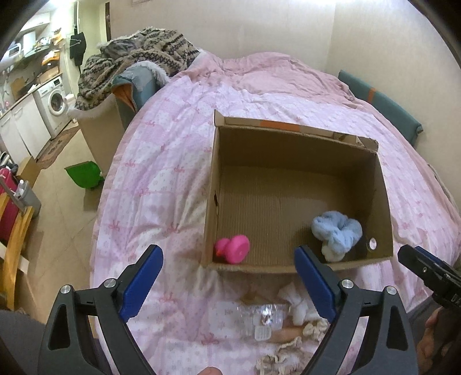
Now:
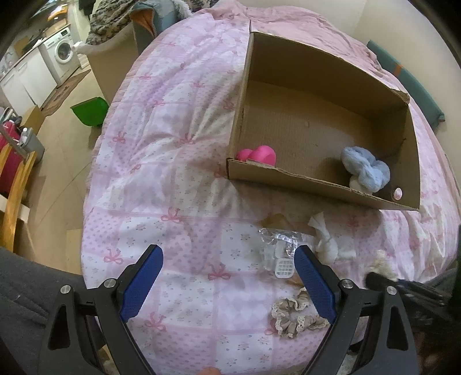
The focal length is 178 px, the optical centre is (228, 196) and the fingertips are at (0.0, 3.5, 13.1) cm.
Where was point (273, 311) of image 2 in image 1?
[257, 365]
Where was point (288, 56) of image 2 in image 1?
[253, 143]
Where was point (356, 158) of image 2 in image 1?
[324, 229]
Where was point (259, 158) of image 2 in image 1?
[233, 250]
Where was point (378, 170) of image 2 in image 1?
[348, 230]
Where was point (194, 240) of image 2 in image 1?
[187, 317]
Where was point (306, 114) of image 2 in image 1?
[277, 191]
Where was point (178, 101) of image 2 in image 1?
[162, 191]
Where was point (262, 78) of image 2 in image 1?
[233, 163]
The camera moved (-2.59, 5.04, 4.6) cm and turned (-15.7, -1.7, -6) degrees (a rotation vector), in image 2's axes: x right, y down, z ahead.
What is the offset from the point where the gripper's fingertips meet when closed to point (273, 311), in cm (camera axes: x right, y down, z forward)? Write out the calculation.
Match in image 1: (257, 365)
Lens distortion: too large to triangulate
Depth ≈ 16.0 cm
Right of the camera ≈ 4.9 cm
Down from the camera ≈ 12.6 cm
From the fingertips = (right, down, depth) - fingertips = (4.9, 12.6, 16.0) - (0.0, 3.5, 13.1) = (4.9, 9.1, 2.9) cm
Would the fingertips close on that exact spot? no
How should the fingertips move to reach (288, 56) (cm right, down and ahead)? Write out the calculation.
Match in image 1: (253, 143)
Lens distortion: too large to triangulate
Depth ≈ 17.6 cm
Right of the camera ≈ 8.1 cm
Down from the camera ≈ -19.1 cm
From the fingertips = (right, down, depth) - fingertips = (8.1, -19.1, 17.6) - (0.0, 3.5, 13.1) = (8.1, -22.6, 4.5) cm
Would the fingertips close on that exact spot? no
